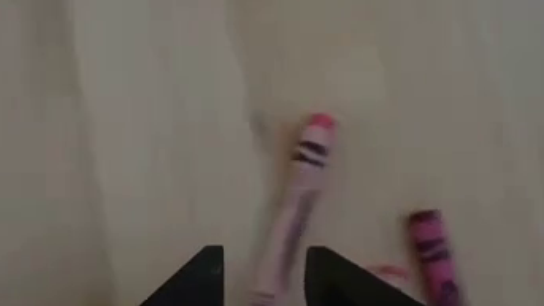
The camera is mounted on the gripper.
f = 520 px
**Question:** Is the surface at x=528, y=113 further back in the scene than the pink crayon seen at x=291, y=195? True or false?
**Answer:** True

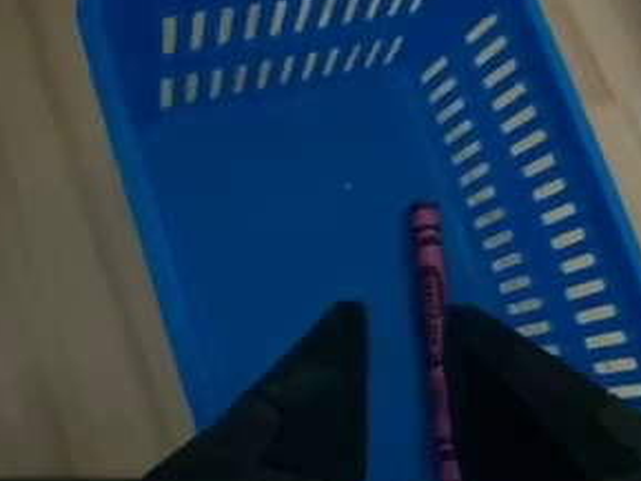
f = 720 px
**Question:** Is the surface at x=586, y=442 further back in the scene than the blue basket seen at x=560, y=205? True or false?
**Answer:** False

